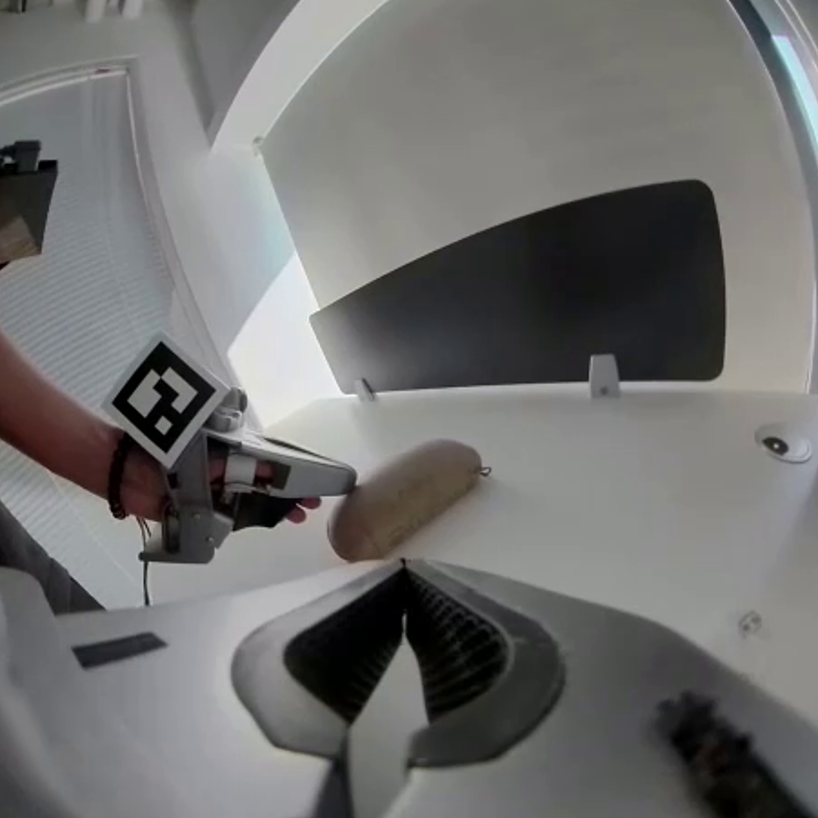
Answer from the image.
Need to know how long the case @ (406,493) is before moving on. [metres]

A ruler laid along the case @ (406,493) would read about 0.159 metres.

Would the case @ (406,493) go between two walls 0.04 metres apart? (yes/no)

No

